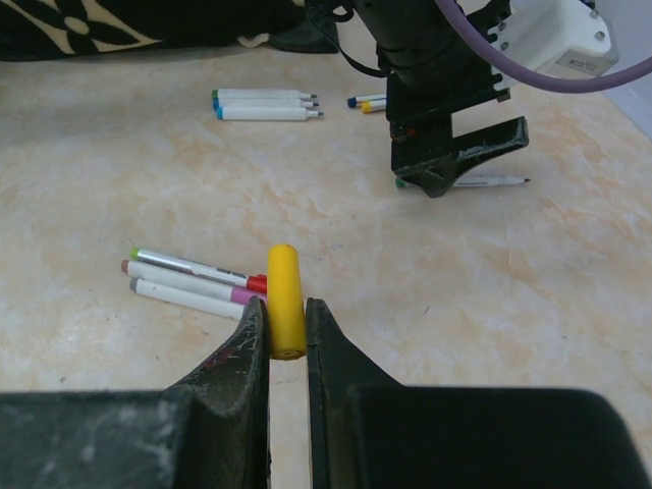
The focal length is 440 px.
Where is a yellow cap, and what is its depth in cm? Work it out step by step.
Position in the image: (285, 308)
Edge pixels: (267, 303), (302, 300)
Span in pixels = sqrt((302 - 267)**2 + (303 - 300)**2) = 35 px
Real span ~ 1.1 cm
Distance from the camera = focal length * real span / span in pixels = 440 * 1.1 / 35 = 13.8 cm
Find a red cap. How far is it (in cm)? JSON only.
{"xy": [256, 284], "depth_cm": 34.5}
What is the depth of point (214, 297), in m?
0.340
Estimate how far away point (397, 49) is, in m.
0.295
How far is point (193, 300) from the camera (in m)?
0.335
